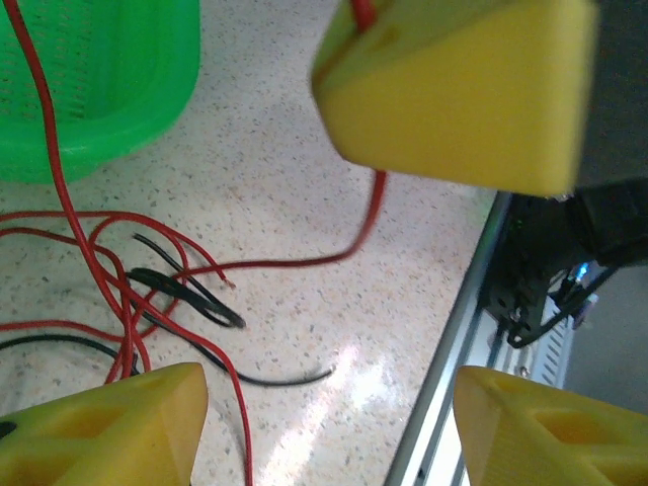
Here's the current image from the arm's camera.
fingertip distance (the green basket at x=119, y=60) (millimeters): 250
